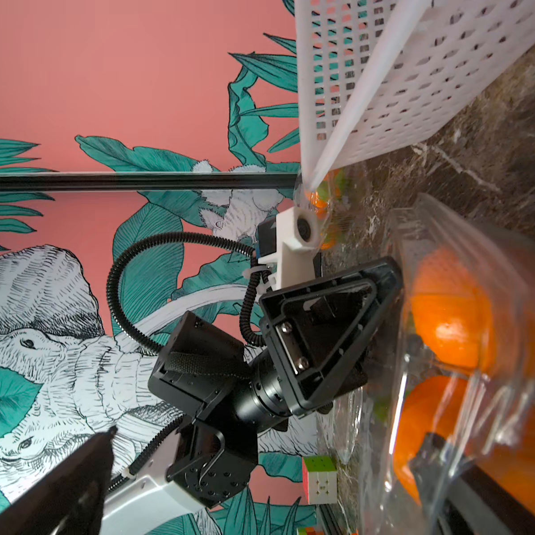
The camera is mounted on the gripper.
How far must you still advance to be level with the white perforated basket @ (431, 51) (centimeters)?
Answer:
10.0 cm.
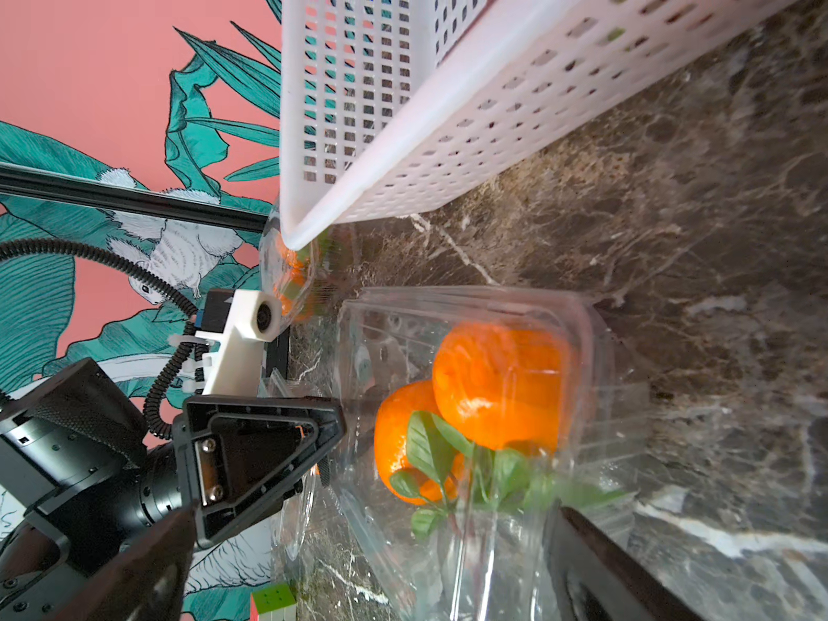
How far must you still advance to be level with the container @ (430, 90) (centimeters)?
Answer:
4.5 cm.
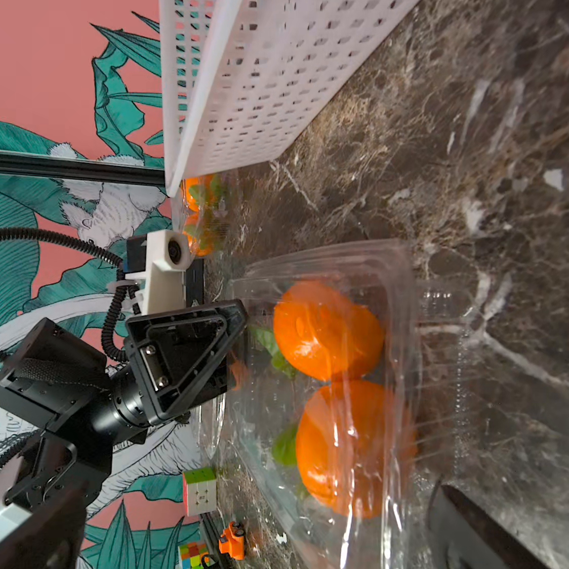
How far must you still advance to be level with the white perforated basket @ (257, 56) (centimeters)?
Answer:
13.2 cm.
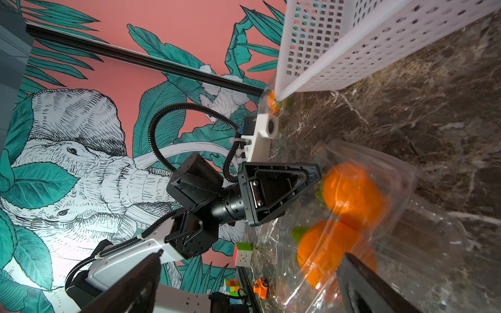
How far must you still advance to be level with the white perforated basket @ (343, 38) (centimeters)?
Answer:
10.6 cm.
